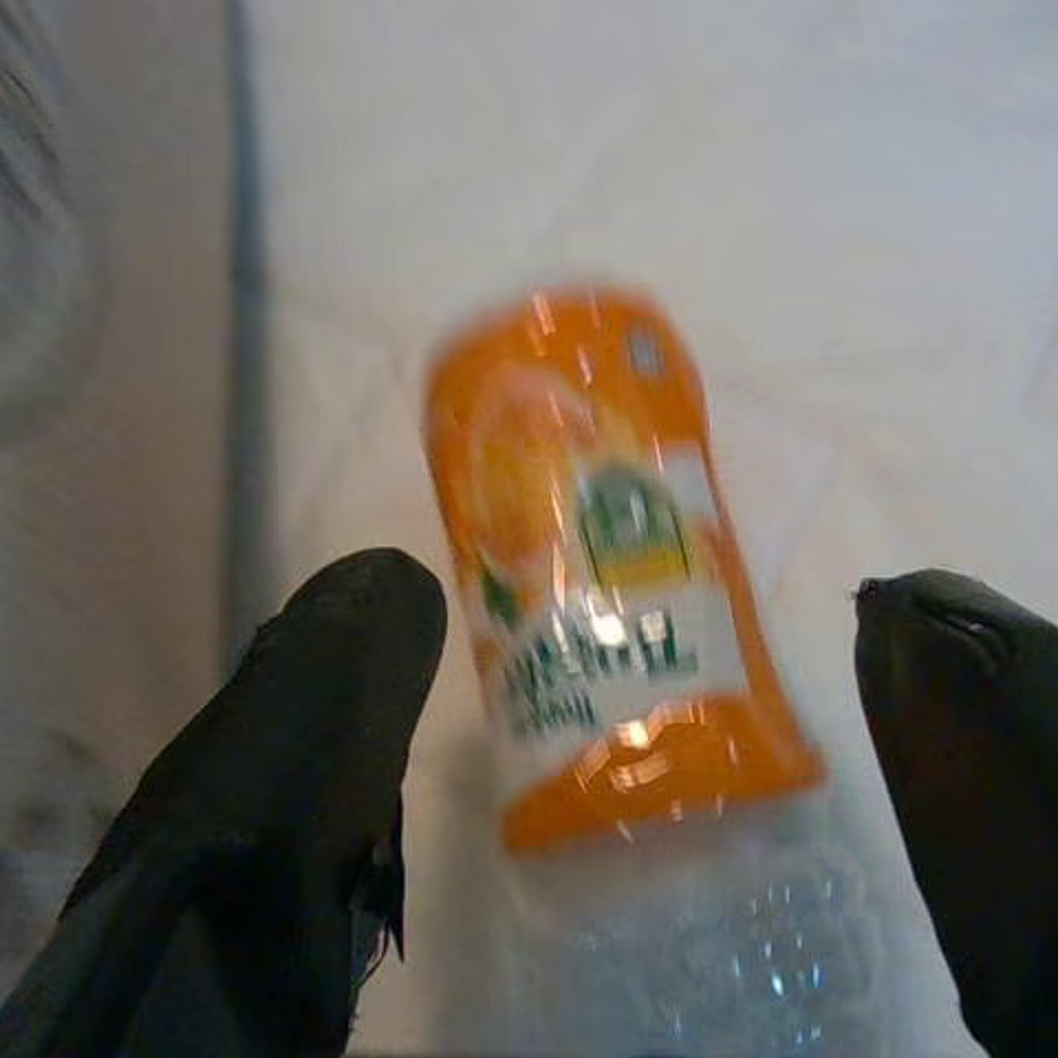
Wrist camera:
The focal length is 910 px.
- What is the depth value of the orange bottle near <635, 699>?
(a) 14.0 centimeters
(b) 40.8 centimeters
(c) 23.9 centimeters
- a
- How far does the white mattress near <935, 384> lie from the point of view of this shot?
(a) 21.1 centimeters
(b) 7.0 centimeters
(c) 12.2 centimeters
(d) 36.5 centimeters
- a
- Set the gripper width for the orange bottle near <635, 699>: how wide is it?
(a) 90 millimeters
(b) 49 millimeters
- b
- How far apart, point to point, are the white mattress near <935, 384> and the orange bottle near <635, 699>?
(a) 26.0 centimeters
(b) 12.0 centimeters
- b
